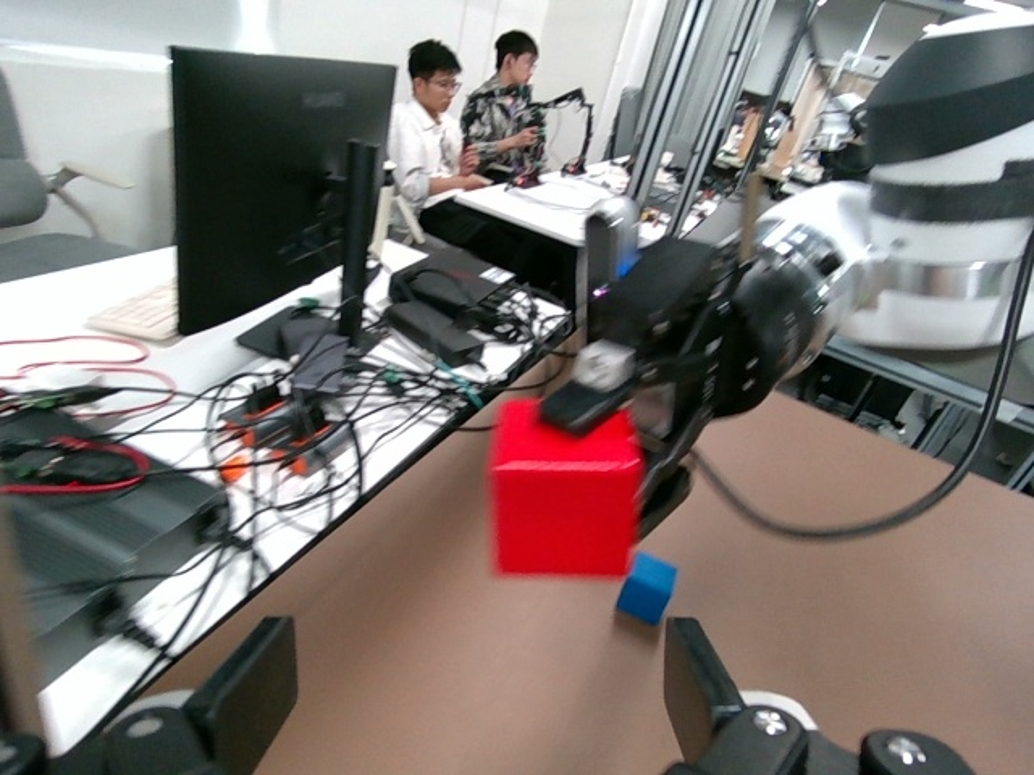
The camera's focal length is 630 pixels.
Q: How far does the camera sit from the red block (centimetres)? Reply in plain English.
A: Approximately 24.3 centimetres.
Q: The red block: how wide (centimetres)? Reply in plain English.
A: Maybe 5.6 centimetres.
